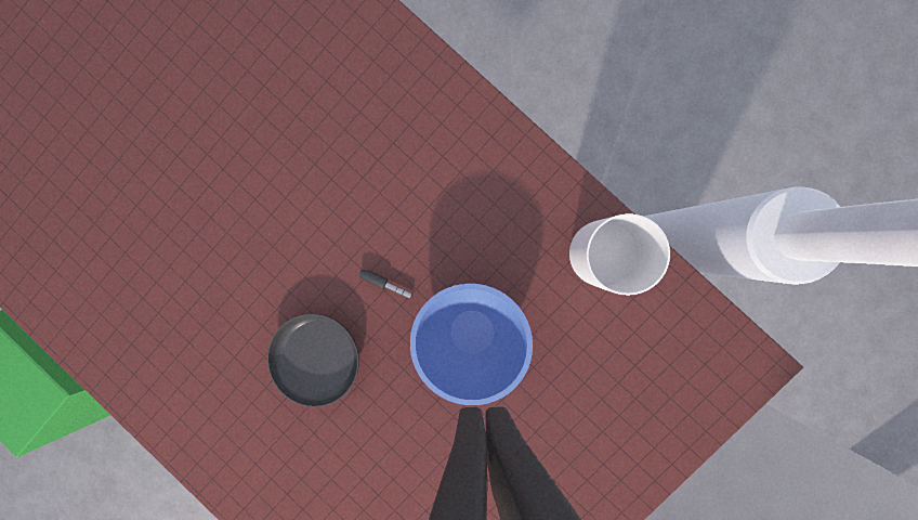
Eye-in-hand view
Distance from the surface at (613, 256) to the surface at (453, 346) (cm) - 18.5 centimetres
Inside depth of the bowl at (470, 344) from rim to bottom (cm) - 4.9 centimetres
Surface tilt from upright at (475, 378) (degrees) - 33 deg
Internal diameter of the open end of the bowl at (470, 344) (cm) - 10.0 centimetres
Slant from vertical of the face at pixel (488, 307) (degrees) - 44 deg
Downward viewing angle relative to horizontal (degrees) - 86 deg
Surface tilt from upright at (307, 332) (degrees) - 90 deg
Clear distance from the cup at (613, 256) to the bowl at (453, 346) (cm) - 6.6 centimetres
